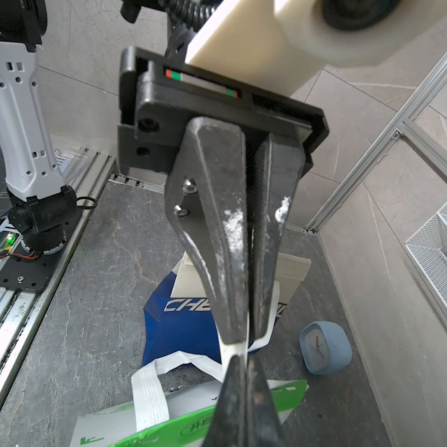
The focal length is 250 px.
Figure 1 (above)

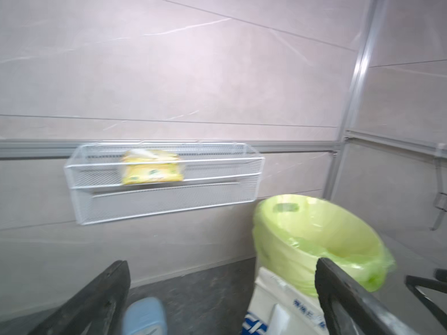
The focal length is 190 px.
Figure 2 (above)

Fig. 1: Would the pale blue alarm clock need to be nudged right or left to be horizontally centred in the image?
left
